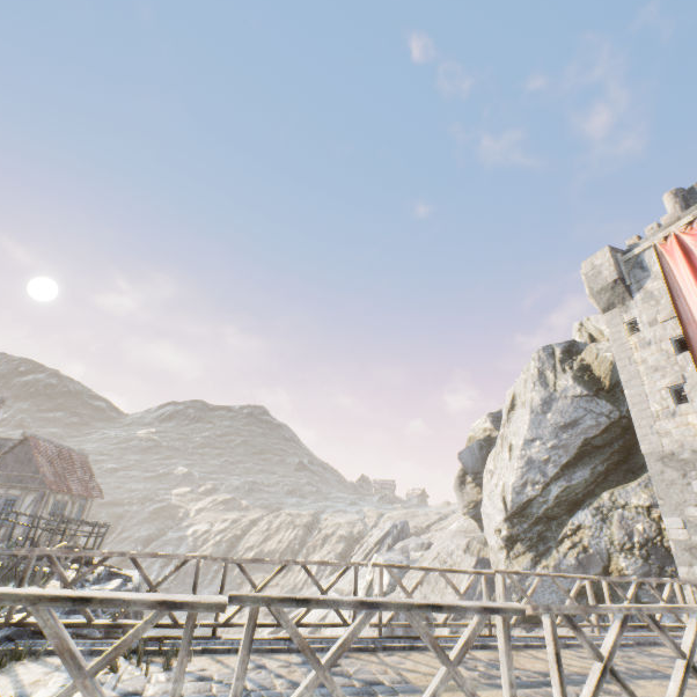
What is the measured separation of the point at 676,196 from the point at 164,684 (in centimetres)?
2841

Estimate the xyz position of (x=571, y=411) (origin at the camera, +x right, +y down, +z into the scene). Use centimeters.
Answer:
(1139, 324, 1915)

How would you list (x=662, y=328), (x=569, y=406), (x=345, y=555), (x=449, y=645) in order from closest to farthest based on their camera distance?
(x=449, y=645) < (x=662, y=328) < (x=569, y=406) < (x=345, y=555)

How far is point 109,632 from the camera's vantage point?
811 centimetres

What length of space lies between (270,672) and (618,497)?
56.7 ft

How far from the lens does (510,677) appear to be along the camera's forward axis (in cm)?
358

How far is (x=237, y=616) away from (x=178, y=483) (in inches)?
1737

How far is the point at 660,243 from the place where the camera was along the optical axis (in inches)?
617

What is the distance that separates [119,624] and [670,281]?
2027 cm

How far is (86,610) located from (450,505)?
79.5m

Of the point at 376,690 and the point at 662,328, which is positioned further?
the point at 662,328

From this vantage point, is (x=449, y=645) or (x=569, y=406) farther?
(x=569, y=406)

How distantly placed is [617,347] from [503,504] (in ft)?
32.3

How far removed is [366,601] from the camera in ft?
11.2

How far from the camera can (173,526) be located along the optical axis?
182 ft

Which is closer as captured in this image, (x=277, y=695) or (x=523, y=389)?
(x=277, y=695)

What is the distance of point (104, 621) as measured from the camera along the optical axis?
589cm

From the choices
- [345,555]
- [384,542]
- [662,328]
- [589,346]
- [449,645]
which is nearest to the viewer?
[449,645]

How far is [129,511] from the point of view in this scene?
57.9 metres

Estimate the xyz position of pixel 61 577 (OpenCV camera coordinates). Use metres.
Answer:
(-4.58, 3.65, 5.90)

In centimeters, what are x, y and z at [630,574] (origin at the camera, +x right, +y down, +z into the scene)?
(1149, 925, 1536)

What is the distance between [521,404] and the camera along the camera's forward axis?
2288 centimetres

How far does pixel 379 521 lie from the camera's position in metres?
61.9
